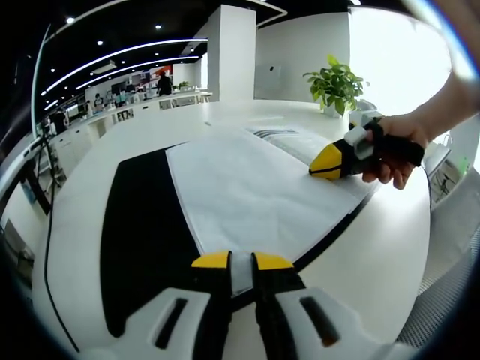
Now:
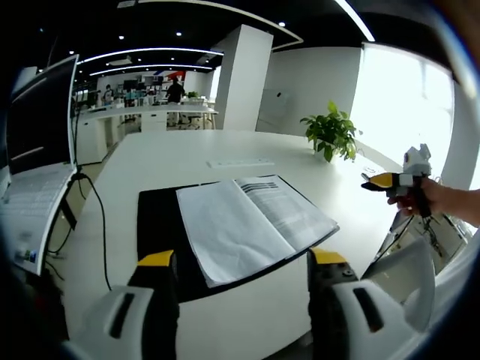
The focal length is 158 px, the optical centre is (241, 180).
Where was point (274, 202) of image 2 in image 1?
[302, 144]
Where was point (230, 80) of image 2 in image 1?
[219, 62]
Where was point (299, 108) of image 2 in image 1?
[295, 77]
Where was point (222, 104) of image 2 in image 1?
[215, 86]
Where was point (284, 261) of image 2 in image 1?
[349, 217]
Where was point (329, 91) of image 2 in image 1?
[323, 58]
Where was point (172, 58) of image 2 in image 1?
[157, 54]
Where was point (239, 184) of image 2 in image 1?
[251, 132]
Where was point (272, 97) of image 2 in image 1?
[265, 71]
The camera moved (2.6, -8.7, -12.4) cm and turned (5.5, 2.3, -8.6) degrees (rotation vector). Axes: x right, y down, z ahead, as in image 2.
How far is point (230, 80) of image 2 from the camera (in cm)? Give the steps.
Match in image 1: (219, 62)
Lens distortion: too large to triangulate
Depth ≈ 242.7 cm
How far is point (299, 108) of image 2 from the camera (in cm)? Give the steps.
Match in image 1: (295, 77)
Lens distortion: too large to triangulate
Depth ≈ 284.1 cm
